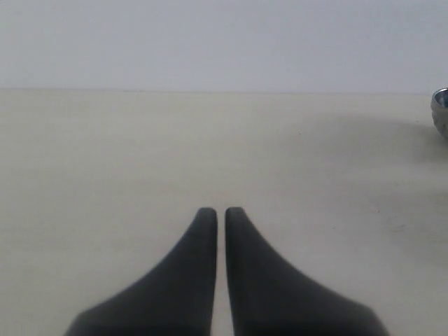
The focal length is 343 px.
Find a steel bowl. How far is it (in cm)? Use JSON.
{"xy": [441, 112], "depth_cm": 48.7}
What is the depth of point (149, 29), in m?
0.62
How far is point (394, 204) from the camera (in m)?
0.40
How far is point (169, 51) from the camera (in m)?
0.64
